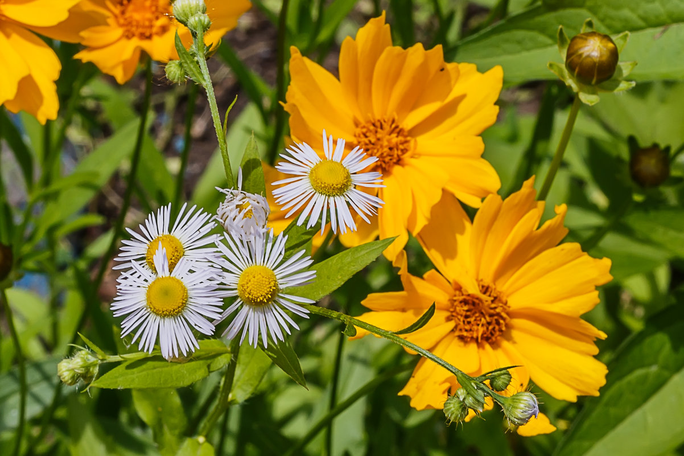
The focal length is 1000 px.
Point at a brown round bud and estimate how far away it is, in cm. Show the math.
Position in the image: (592, 57)
Edges: (576, 35), (606, 80)
Size in the image = √((606 - 576)² + (80 - 35)²) = 54 px
Real size ≈ 1.2 cm
Depth = focal length × real size / size in the image = 1000 × 1.2 / 54 = 22.2 cm
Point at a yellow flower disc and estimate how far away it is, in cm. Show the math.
Position in the image: (479, 313)
Edges: (453, 294), (503, 333)
Size in the image = √((503 - 453)² + (333 - 294)²) = 63 px
Real size ≈ 1.5 cm
Depth = focal length × real size / size in the image = 1000 × 1.5 / 63 = 23.8 cm
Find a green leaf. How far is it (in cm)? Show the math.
Position in the image: (167, 370)
Edges: (91, 386), (230, 356)
Size in the image = √((230 - 91)² + (386 - 356)²) = 142 px
Real size ≈ 2.7 cm
Depth = focal length × real size / size in the image = 1000 × 2.7 / 142 = 19.0 cm
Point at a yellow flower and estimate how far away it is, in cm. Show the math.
Position in the image: (501, 303)
Edges: (402, 259), (603, 337)
Size in the image = √((603 - 402)² + (337 - 259)²) = 216 px
Real size ≈ 5.0 cm
Depth = focal length × real size / size in the image = 1000 × 5.0 / 216 = 23.1 cm
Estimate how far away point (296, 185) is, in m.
0.195
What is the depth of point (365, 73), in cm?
24.0
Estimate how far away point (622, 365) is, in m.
0.271
